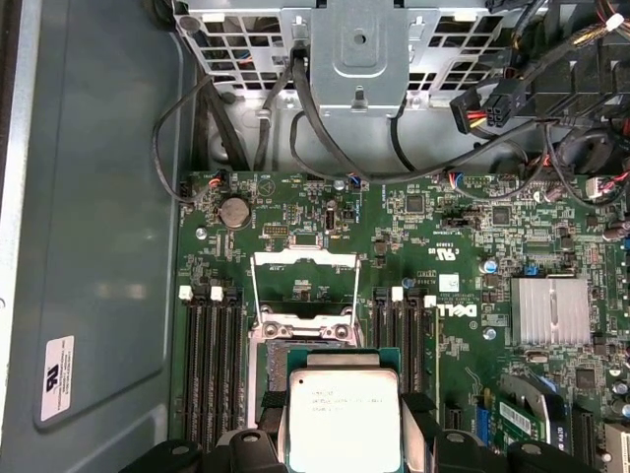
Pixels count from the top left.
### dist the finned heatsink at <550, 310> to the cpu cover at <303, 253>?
About 6.4 inches

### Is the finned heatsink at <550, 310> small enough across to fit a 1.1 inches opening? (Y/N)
N

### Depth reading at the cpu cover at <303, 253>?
About 10.4 inches

